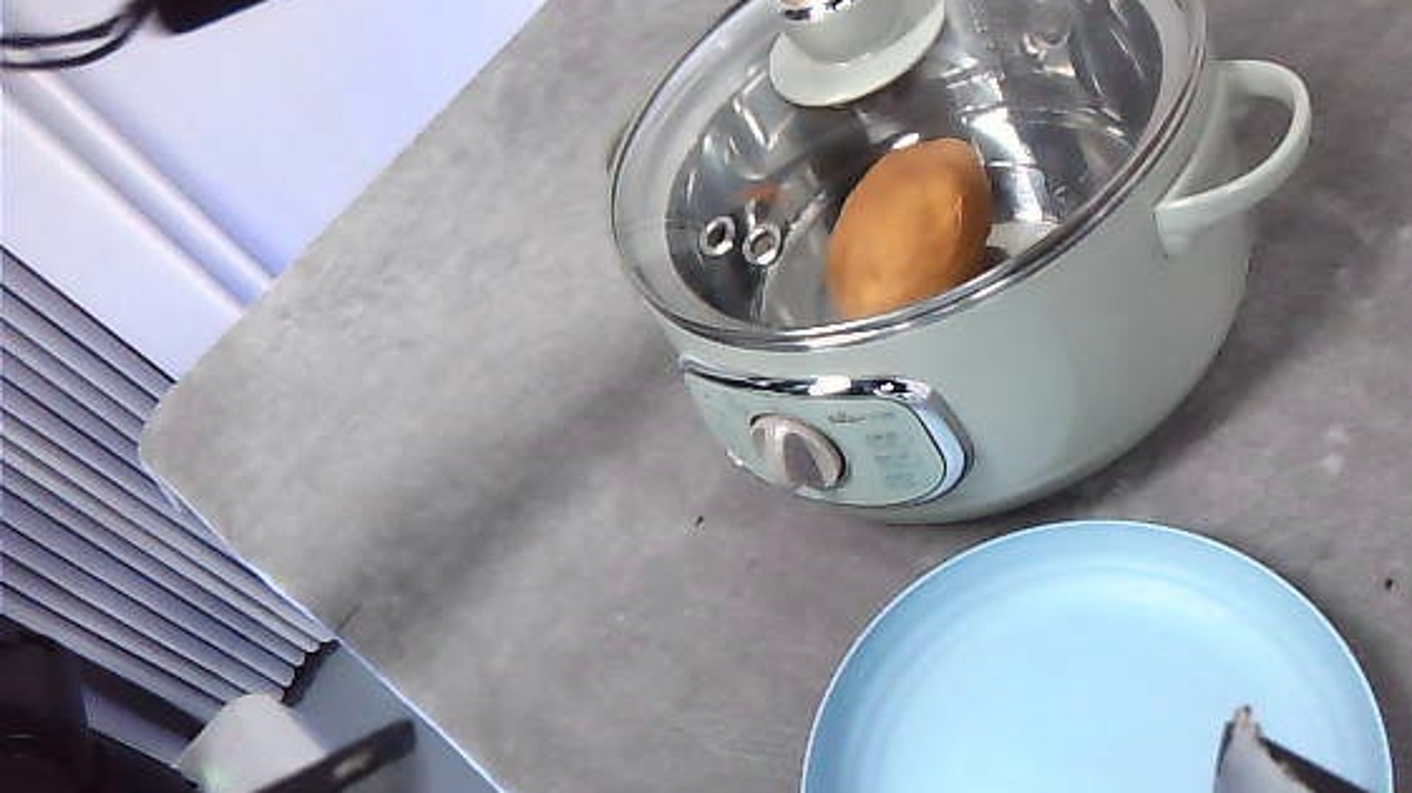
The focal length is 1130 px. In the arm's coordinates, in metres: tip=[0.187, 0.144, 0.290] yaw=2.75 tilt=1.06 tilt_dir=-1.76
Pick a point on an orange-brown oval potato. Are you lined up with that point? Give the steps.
Orange-brown oval potato: pixel (912, 225)
Going straight down, the gripper lands: below the image
Offset right in the image ≈ -0.022 m
Offset up in the image ≈ 0.309 m
Image right, in the arm's axes = (cos(yaw), sin(yaw)) = (cos(2.75), sin(2.75)) = (-0.924, 0.382)
Image up, in the arm's axes = (-sin(yaw), cos(yaw)) = (-0.382, -0.924)
Move = offset right × image right + offset up × image up = -0.022 × (-0.924, 0.382) + 0.309 × (-0.382, -0.924) = (-0.098, -0.294) m
Target = tip + move = (0.187, 0.144) + (-0.098, -0.294) = (0.089, -0.150) m
Length of the move = √((-0.098)² + (-0.294)²) = 0.310 m
Lined up (within 0.02 m)? 0.310 ≥ 0.02, so no
